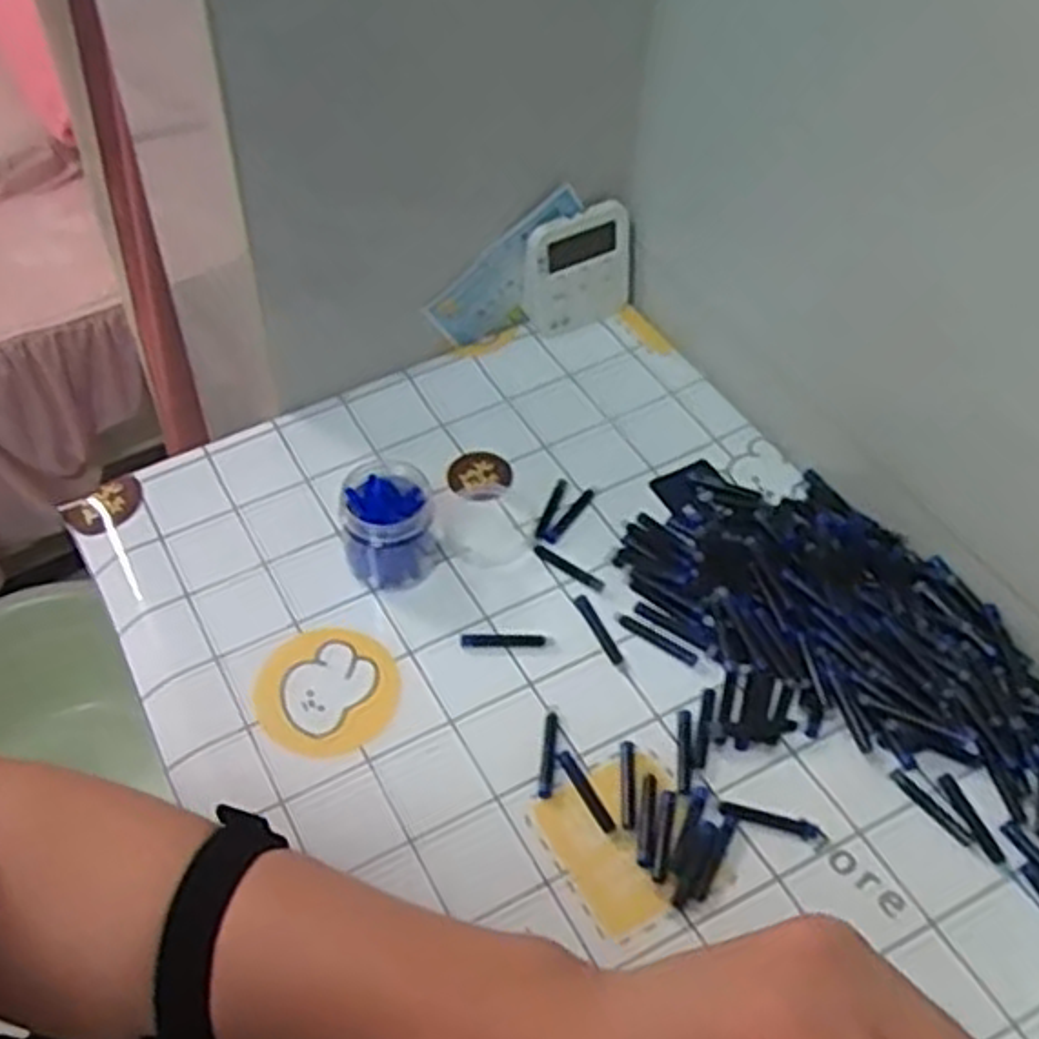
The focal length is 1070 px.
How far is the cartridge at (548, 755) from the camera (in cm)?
54.2
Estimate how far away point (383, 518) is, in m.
0.58
